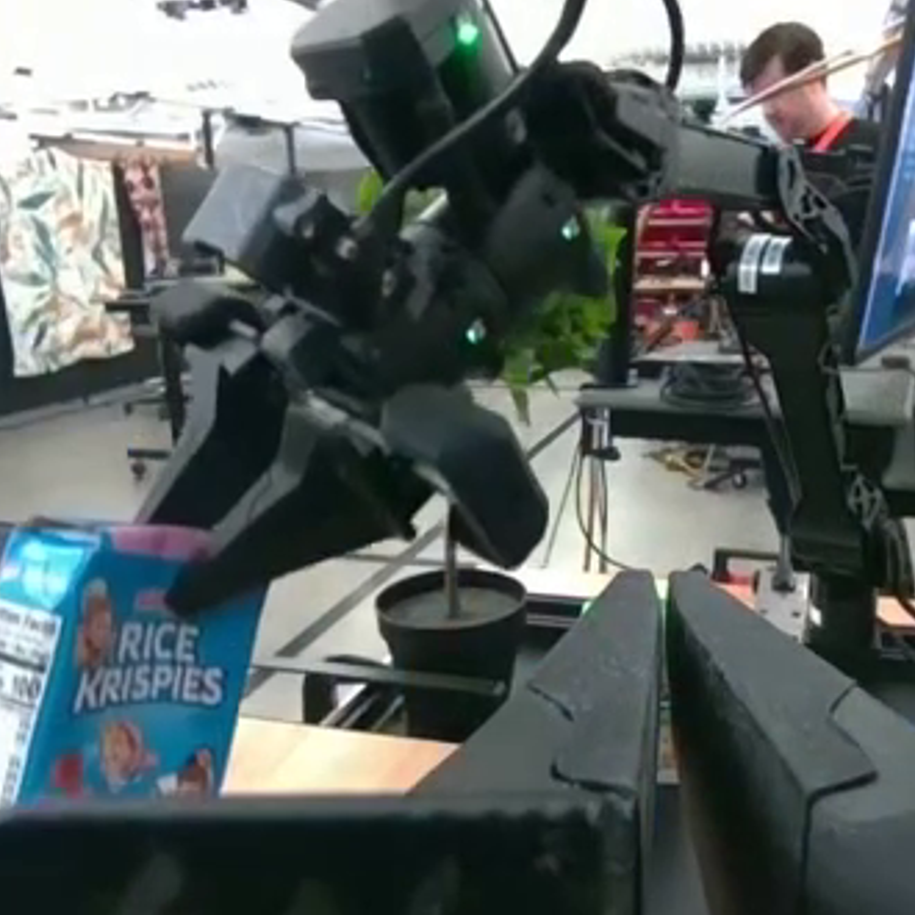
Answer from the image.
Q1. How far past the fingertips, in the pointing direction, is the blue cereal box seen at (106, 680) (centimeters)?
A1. 13.4 centimeters.

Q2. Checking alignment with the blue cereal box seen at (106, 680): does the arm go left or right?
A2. Left.

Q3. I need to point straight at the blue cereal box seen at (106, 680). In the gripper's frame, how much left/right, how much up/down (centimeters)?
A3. Left 15.4 centimeters / down 10.2 centimeters.

